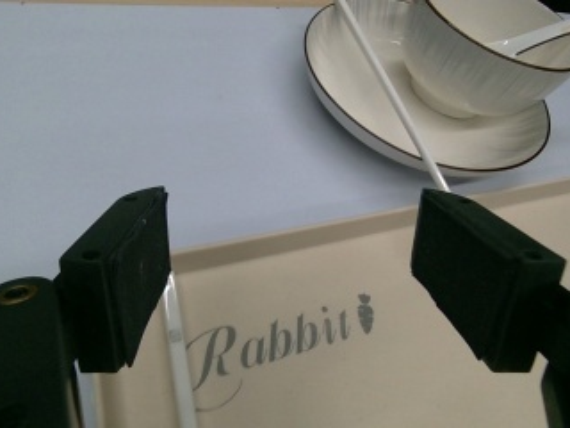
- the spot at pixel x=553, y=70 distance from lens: 227 millimetres
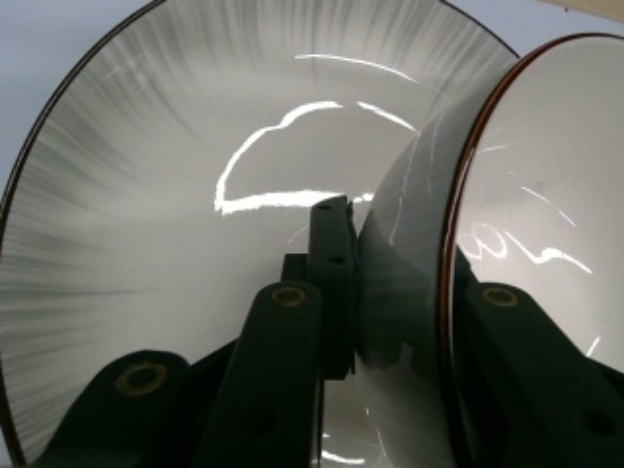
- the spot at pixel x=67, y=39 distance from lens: 126 millimetres
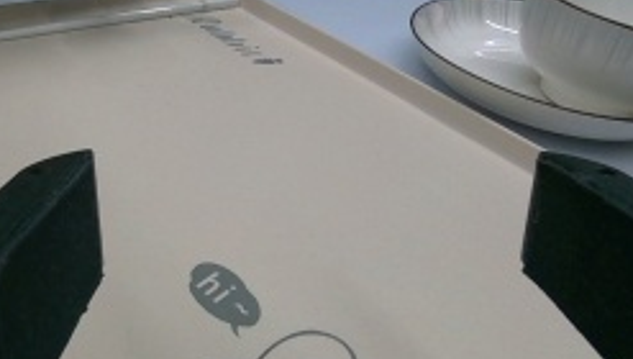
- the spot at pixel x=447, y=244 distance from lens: 240 millimetres
